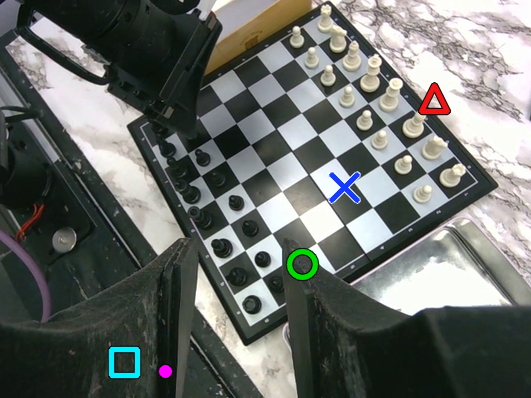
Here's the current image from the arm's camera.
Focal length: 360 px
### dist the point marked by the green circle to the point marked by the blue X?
About 262 mm.

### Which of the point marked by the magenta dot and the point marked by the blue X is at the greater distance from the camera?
The point marked by the blue X.

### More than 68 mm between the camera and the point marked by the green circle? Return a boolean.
True

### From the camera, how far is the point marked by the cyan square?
About 67 mm.

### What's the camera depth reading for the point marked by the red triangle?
About 395 mm.

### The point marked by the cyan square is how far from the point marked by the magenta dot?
About 35 mm.

